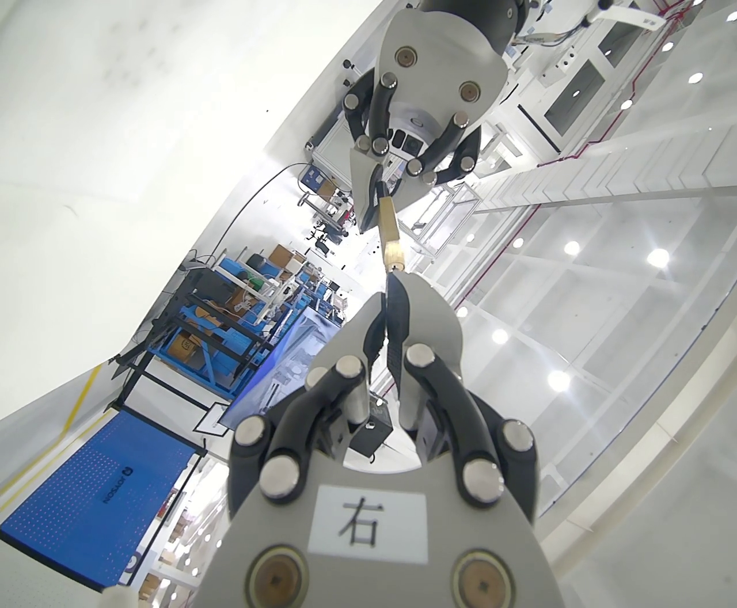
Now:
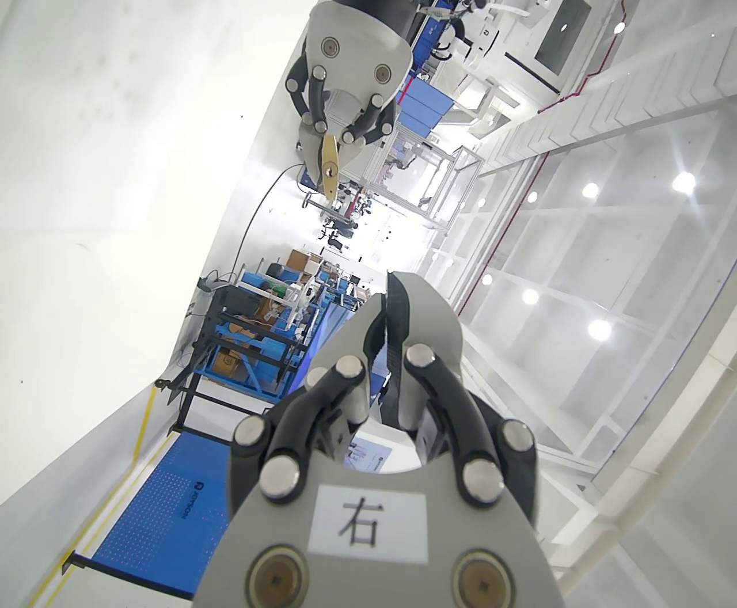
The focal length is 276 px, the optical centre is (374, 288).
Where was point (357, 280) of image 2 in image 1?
[336, 287]
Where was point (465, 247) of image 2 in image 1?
[447, 276]
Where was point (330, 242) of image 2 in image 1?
[317, 244]
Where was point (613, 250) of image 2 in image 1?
[583, 308]
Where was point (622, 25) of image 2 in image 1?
[629, 103]
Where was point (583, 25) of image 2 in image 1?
[594, 95]
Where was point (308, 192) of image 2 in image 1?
[307, 192]
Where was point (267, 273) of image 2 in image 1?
[247, 262]
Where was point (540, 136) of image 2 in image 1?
[536, 188]
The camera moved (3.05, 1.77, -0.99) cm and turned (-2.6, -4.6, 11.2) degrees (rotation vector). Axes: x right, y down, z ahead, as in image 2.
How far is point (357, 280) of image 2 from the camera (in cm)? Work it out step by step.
In image 1: (336, 287)
Lens distortion: small
Without the rotation = (336, 287) rotated by (2.6, 4.6, -11.2) degrees = (358, 280)
Disparity in x = 358 - 357 = 1 px, too small to triangulate
Depth ~ 666.3 cm
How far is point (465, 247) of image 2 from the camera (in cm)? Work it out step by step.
In image 1: (447, 276)
Lens distortion: small
Without the rotation = (447, 276) rotated by (2.6, 4.6, -11.2) degrees = (466, 246)
Disparity in x = 466 - 465 = 1 px, too small to triangulate
Depth ~ 660.5 cm
